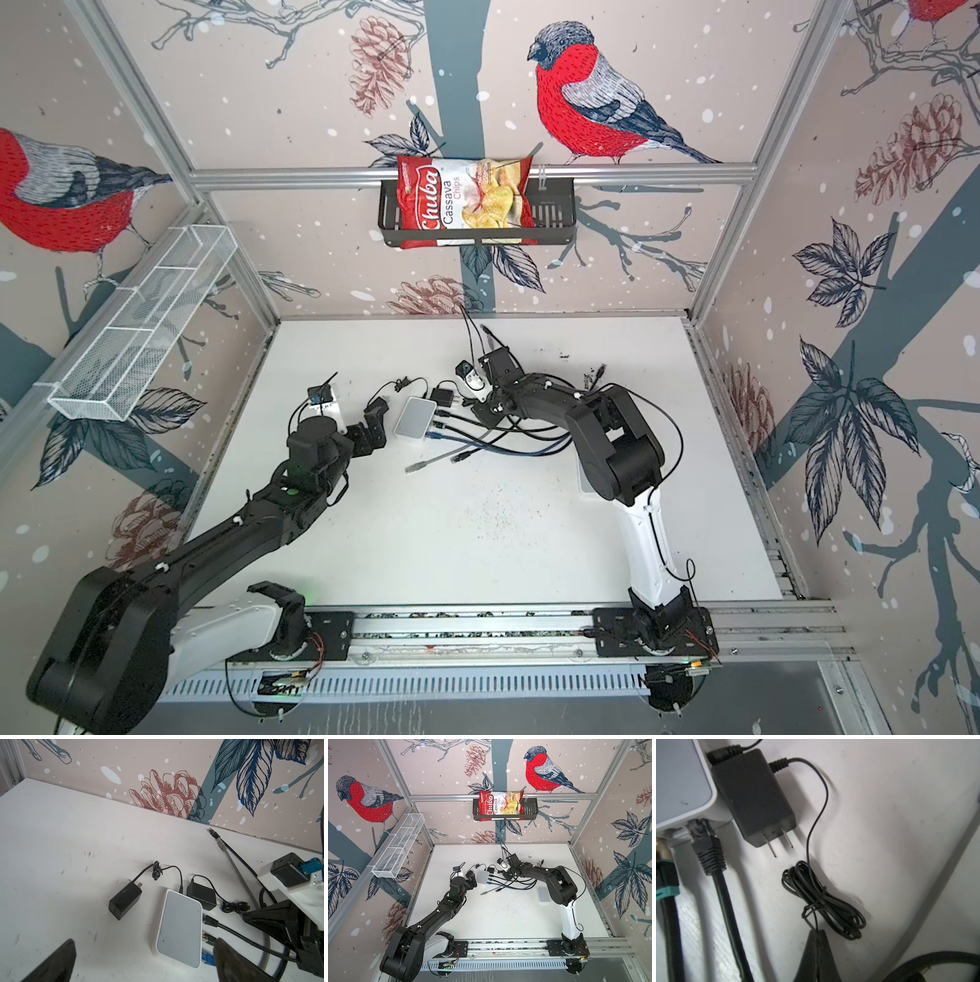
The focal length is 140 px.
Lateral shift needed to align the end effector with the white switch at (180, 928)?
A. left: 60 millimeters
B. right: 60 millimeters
B. right: 60 millimeters
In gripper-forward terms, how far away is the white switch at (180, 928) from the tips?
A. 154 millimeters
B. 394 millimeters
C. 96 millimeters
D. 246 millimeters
C. 96 millimeters
